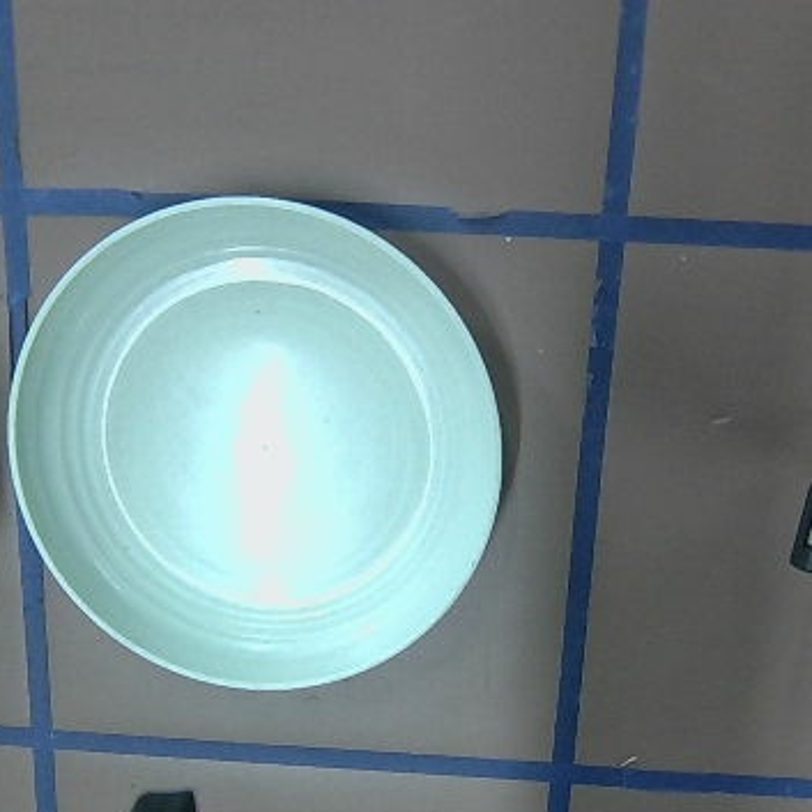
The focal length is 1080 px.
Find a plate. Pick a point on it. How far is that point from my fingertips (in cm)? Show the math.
Where the fingertips would meet: pixel (521, 810), depth ~ 15.9 cm
Plate: pixel (254, 431), depth ~ 44.7 cm
Ahead = object depth - fingertip depth = 44.7 - 15.9 = 28.8 cm
Right of the fingertips ~ -9.0 cm
Down from the fingertips ~ -8.7 cm
Distance = sqrt(ahead**2 + right**2 + down**2) = sqrt(28.8**2 + (-9.0)**2 + (-8.7)**2) = 31.4 cm
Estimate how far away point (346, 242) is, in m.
0.408
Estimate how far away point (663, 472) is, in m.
0.448
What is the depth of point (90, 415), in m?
0.444
